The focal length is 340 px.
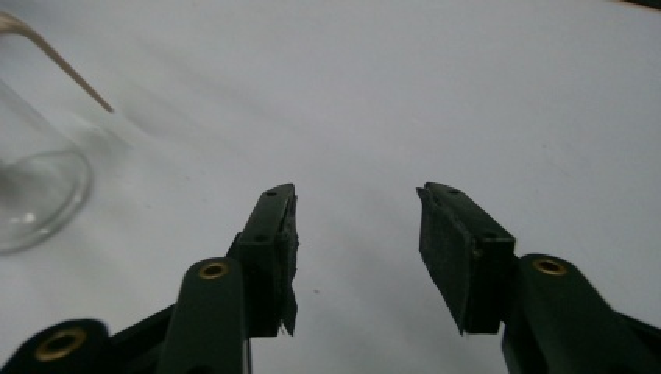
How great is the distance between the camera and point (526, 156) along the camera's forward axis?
199 mm

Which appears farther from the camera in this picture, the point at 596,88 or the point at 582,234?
the point at 596,88

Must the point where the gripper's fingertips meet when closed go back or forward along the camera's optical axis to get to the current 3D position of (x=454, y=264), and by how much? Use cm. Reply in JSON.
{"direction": "back", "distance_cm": 3.3}

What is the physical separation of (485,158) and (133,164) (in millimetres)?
220

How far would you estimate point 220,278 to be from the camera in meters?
0.066

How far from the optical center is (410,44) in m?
0.261

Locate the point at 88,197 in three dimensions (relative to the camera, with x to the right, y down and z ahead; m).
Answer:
(-0.149, 0.006, 0.207)

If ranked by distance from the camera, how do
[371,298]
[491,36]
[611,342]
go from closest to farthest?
[611,342], [371,298], [491,36]

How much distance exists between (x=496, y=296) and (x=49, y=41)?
39.6 cm

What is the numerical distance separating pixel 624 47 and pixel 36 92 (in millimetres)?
444

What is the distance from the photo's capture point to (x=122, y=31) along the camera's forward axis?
29.9 cm

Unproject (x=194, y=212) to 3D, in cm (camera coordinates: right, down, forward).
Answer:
(-7.8, 1.5, 19.6)

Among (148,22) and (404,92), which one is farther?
(148,22)

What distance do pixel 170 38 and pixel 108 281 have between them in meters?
0.210

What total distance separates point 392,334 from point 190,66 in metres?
0.241

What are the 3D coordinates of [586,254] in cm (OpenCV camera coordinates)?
(12.7, 3.4, 16.6)

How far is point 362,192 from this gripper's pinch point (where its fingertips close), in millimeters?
83

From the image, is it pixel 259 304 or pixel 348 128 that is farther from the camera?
pixel 348 128

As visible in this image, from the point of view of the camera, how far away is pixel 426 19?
10.87 inches

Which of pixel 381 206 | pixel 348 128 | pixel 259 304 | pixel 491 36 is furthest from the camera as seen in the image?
pixel 491 36

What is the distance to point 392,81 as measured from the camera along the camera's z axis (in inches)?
9.46

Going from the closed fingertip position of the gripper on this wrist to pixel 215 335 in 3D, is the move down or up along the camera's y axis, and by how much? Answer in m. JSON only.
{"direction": "down", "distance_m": 0.017}

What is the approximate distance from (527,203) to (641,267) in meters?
0.055

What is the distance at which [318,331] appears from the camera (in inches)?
6.17

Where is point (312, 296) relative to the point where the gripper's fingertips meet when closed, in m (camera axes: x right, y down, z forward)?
(-0.017, 0.047, 0.053)

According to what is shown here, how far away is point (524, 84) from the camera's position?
0.230m

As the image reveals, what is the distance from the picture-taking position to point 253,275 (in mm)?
71
